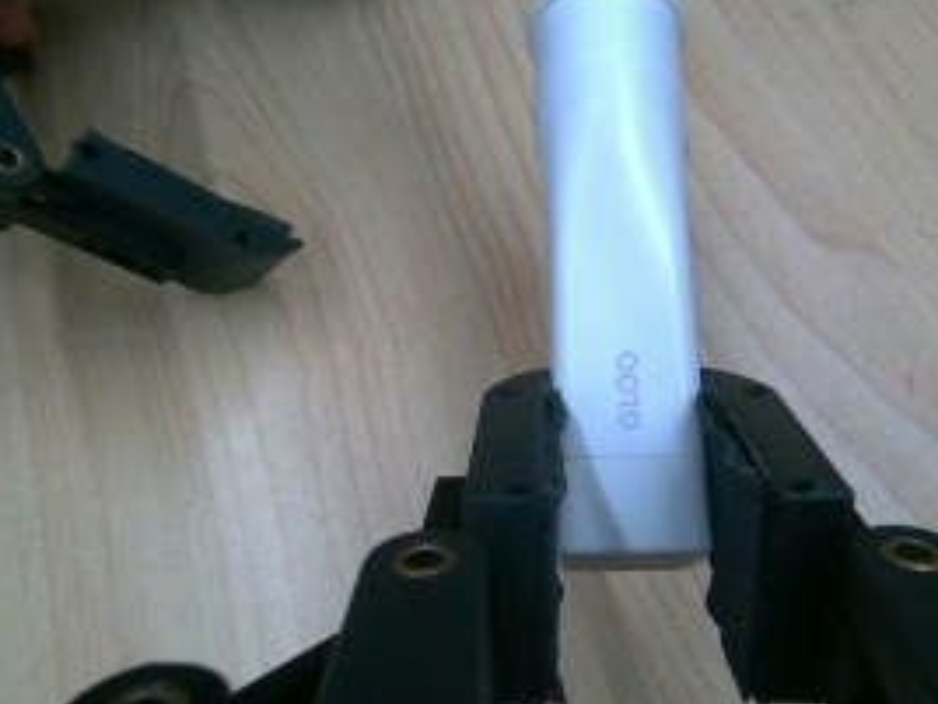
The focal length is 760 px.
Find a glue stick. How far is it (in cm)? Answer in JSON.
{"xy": [617, 236], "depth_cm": 10.1}
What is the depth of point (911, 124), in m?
0.177
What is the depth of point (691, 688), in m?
0.128
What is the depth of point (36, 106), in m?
0.180
